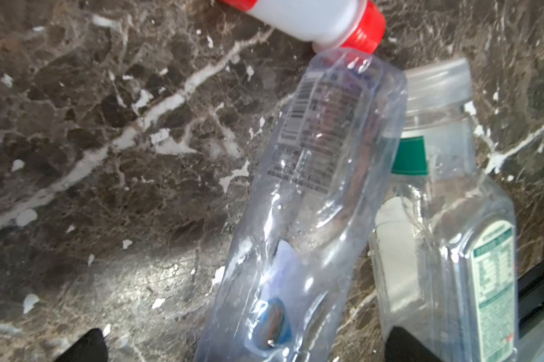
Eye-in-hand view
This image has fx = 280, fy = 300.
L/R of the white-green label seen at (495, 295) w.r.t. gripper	Right.
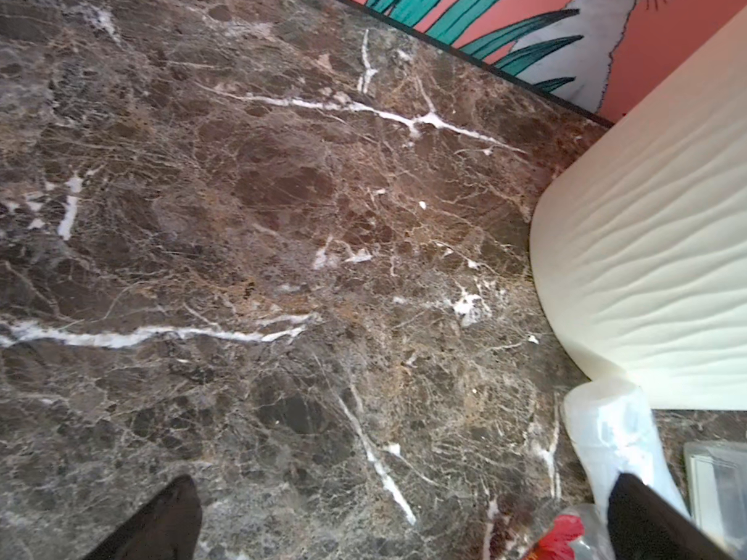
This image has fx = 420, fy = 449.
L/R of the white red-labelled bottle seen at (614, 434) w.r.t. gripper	Right.
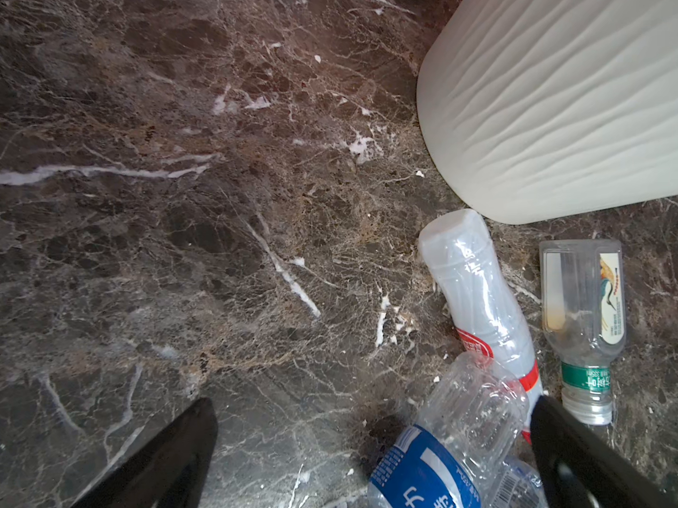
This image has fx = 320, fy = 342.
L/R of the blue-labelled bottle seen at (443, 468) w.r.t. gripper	Right.
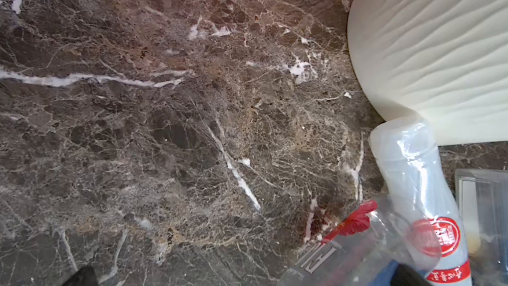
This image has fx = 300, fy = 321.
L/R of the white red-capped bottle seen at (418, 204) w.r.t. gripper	Right.
